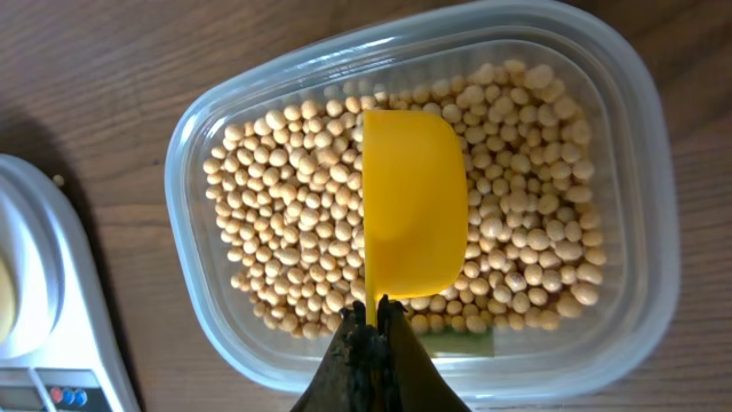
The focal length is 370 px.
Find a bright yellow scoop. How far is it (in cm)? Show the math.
Location: (415, 187)
Edges: (413, 111), (417, 296)
Apparent size = sqrt((417 - 413)^2 + (296 - 111)^2) = 185 px
Real size ≈ 5.7 cm
Distance = focal length * real size / apparent size = 370 * 5.7 / 185 = 11.4 cm
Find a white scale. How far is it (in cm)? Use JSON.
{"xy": [62, 366], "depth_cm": 26.7}
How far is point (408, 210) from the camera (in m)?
0.110
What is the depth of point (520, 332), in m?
0.125
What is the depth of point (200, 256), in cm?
14.6
